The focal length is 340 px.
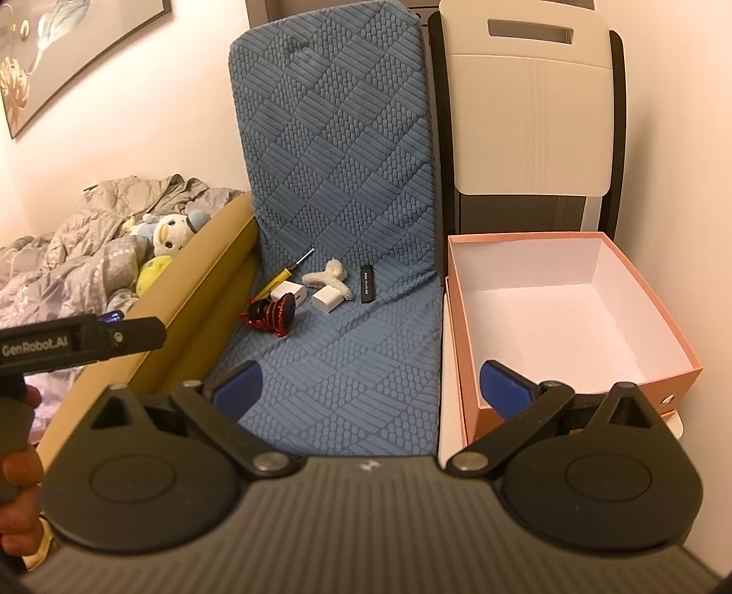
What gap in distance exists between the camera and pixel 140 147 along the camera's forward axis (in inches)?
38.19

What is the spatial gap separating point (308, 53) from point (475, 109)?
0.944ft

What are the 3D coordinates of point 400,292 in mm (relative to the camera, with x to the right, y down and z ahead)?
(53, 23, 612)

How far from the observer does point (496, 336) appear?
504mm

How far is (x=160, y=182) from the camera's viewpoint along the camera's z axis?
1009mm

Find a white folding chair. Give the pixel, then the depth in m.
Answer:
(531,105), 0.435 m

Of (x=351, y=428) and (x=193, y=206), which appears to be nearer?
(x=351, y=428)

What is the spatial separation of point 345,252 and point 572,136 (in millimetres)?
461

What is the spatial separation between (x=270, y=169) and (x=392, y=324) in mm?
354

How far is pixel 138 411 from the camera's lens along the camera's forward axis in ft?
0.201

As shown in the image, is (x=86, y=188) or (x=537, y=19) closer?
(x=537, y=19)

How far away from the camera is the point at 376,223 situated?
60.6 cm

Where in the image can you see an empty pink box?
(567,315)

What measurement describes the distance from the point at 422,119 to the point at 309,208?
0.854 ft

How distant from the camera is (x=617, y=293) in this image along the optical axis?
0.465 metres

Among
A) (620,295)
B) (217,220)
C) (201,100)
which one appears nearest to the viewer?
(620,295)

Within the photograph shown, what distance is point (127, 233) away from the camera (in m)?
0.722

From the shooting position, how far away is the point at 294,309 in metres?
0.579

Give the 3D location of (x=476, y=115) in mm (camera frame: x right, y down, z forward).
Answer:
(161, -251, 461)
